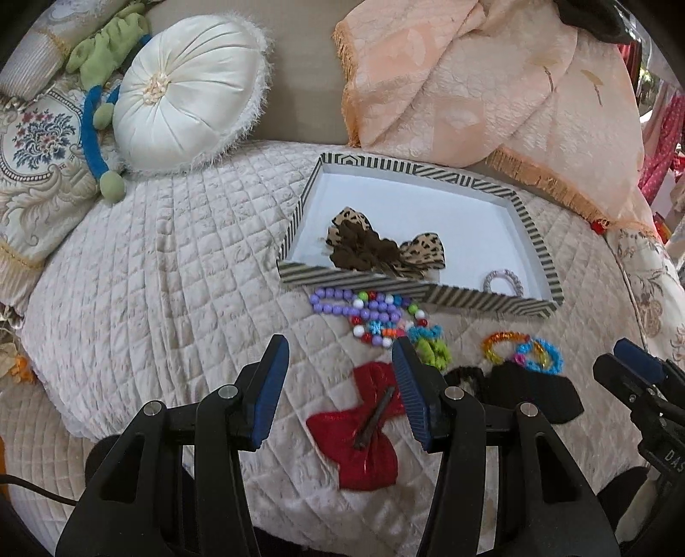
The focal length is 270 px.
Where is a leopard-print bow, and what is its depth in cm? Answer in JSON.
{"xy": [358, 246], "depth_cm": 25.5}
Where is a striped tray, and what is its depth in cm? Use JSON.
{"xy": [293, 273], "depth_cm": 25.6}
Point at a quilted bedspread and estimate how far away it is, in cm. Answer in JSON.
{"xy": [162, 292], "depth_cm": 25.0}
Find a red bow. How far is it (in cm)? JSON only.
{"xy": [367, 468], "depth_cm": 15.2}
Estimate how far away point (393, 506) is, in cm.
14.7
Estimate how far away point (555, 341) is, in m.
0.235
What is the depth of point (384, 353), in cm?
22.9
